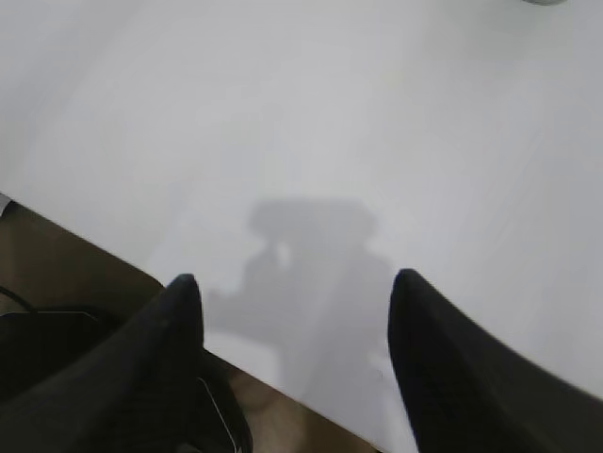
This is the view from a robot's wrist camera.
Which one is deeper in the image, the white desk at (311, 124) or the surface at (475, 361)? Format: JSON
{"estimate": "white desk at (311, 124)"}
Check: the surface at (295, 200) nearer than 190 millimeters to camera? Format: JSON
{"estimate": false}
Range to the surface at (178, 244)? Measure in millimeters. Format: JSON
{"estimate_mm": 321}
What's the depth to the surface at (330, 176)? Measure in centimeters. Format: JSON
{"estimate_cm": 34.2}
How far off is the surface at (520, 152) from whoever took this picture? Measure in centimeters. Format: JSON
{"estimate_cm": 35.3}
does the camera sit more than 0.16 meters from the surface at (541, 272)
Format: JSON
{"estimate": true}
